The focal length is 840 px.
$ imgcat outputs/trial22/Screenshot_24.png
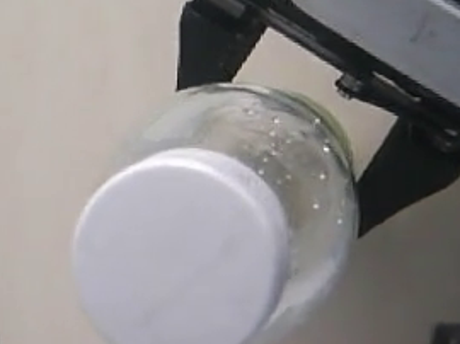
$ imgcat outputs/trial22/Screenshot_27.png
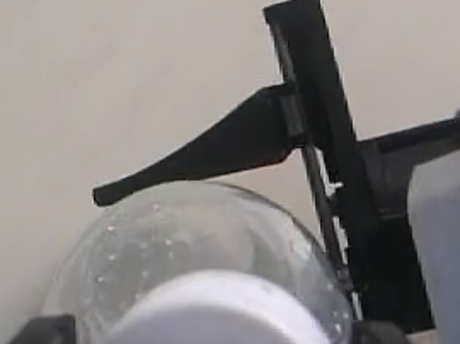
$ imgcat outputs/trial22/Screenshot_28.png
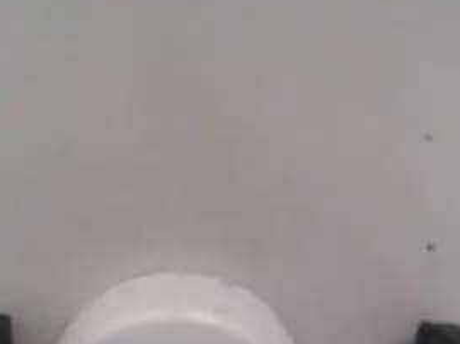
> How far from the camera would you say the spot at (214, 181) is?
118 millimetres
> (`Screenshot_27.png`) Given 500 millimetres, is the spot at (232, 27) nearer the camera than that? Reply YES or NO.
YES
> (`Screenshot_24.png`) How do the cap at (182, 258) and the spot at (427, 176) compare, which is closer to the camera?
the cap at (182, 258)
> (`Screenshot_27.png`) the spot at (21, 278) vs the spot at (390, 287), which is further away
the spot at (21, 278)
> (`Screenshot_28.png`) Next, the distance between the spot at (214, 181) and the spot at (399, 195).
26 millimetres
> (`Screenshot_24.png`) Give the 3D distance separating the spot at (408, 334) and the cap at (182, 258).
218 millimetres
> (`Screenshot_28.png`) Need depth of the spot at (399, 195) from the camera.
119 millimetres
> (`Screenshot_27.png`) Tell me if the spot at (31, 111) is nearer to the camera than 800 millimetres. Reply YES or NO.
YES
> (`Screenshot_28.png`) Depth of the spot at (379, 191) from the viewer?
119 millimetres
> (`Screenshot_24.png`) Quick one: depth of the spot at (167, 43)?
389 millimetres
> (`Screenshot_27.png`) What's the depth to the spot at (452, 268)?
194 millimetres
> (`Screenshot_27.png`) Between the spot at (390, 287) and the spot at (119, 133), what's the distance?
145 millimetres
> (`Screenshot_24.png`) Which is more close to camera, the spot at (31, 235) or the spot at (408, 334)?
the spot at (408, 334)
